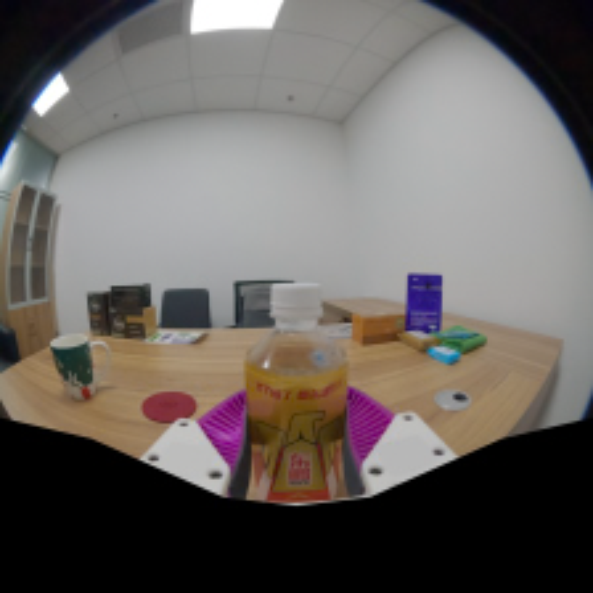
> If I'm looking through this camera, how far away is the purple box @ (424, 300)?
About 0.64 meters
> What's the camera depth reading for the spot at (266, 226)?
About 1.76 meters
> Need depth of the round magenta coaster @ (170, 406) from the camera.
About 0.27 meters
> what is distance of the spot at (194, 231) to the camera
About 1.60 meters
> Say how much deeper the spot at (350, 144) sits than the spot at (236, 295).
About 0.34 meters
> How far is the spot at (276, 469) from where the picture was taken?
About 0.11 meters
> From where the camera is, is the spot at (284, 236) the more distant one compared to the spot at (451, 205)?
Yes
